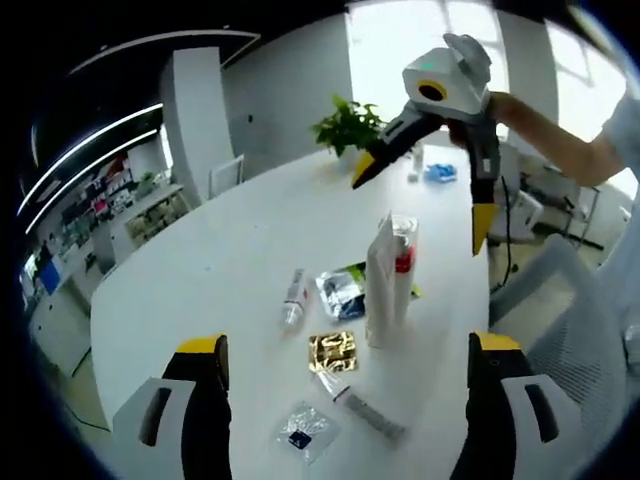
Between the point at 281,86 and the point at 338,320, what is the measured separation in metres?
2.865

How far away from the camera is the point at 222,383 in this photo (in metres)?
0.067

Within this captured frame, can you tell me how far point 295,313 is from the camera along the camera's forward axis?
308mm

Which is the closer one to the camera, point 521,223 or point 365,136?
point 365,136

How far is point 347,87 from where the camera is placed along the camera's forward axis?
186.2cm

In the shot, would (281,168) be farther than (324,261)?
Yes

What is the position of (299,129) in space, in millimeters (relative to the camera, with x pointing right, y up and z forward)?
(-528, 1471, 2349)

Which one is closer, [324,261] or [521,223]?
[324,261]

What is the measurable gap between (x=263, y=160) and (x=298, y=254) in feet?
9.367

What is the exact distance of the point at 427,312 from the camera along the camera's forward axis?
0.303m

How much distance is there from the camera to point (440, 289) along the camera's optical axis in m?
0.336

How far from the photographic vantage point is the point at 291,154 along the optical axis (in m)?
2.598

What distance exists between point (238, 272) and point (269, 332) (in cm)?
19.1

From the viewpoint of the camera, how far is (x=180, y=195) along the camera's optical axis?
187.0cm

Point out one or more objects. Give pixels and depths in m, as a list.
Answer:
- white tube [380, 282]: 0.165 m
- red-collared bottle [402, 268]: 0.214 m

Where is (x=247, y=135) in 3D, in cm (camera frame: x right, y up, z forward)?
(-139.6, 164.6, 261.9)

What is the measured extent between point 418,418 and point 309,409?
0.131 m

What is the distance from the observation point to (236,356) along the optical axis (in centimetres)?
26.4
